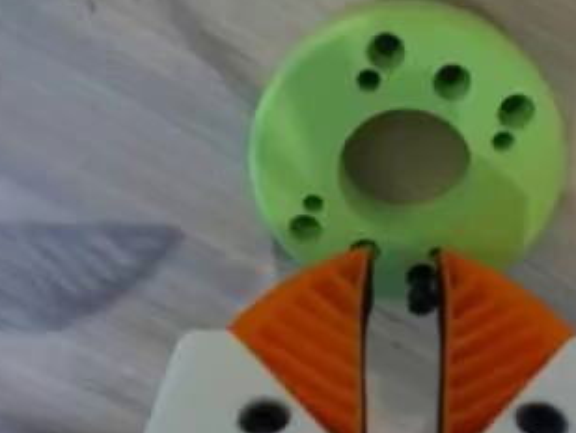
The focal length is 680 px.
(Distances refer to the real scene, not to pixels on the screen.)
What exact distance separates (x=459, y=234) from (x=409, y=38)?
2.37 inches

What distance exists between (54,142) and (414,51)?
0.118 meters

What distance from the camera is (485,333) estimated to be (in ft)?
0.530

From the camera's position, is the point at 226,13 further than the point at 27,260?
No

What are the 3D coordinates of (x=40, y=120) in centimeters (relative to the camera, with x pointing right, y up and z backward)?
(-7.5, 2.9, -22.2)

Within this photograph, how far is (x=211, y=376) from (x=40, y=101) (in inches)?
4.36

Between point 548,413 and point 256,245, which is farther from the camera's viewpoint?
point 256,245

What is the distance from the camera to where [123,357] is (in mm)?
260

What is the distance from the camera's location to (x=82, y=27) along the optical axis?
8.10 inches

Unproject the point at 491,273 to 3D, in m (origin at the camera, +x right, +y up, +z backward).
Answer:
(0.054, -0.015, -0.175)

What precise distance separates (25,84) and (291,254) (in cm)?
9.4

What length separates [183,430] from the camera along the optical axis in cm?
14.1

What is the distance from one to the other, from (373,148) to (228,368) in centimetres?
8.1

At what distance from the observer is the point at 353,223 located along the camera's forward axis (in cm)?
19.8

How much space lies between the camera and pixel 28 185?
23.3 cm

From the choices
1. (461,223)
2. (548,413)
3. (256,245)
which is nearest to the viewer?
(548,413)

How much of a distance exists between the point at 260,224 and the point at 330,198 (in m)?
0.038

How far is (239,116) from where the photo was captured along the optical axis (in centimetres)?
21.0

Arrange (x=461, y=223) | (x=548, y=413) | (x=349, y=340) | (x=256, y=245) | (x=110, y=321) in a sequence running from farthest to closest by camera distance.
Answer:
1. (x=110, y=321)
2. (x=256, y=245)
3. (x=461, y=223)
4. (x=349, y=340)
5. (x=548, y=413)

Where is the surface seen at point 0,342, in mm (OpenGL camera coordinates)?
(-104, -46, -266)

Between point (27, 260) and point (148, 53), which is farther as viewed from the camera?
point (27, 260)

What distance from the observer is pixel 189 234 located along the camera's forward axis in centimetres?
23.2

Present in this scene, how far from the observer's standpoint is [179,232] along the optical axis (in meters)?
0.232
